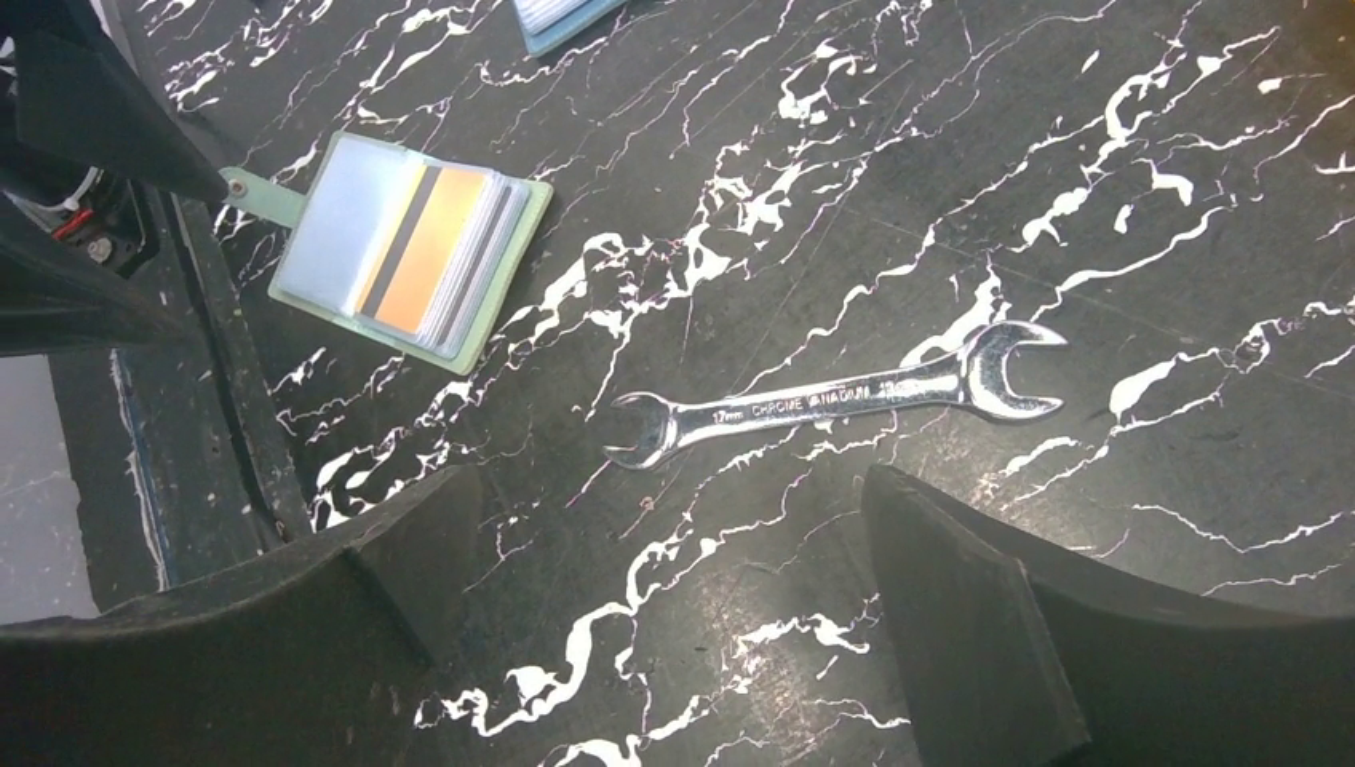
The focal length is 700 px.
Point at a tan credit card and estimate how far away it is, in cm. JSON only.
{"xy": [411, 264], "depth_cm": 34.7}
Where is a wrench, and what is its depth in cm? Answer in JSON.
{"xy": [962, 379], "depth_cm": 26.1}
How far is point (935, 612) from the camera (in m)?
0.106
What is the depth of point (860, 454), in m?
0.268
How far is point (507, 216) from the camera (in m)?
0.336
